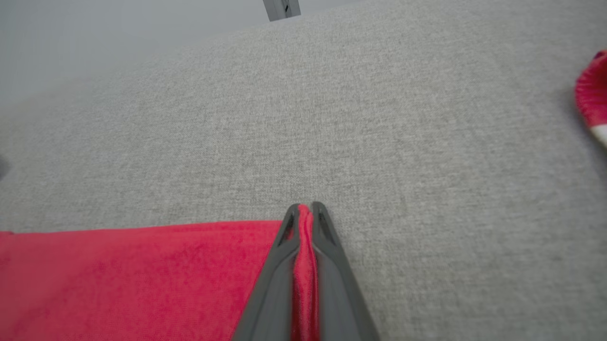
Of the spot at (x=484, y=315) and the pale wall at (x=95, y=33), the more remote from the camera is the pale wall at (x=95, y=33).
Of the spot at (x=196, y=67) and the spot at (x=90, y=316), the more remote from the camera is the spot at (x=196, y=67).
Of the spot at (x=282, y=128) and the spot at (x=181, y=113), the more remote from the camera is the spot at (x=181, y=113).
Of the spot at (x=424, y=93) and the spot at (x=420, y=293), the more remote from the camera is the spot at (x=424, y=93).
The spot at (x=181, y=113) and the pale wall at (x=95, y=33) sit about 0.54 m from each other.
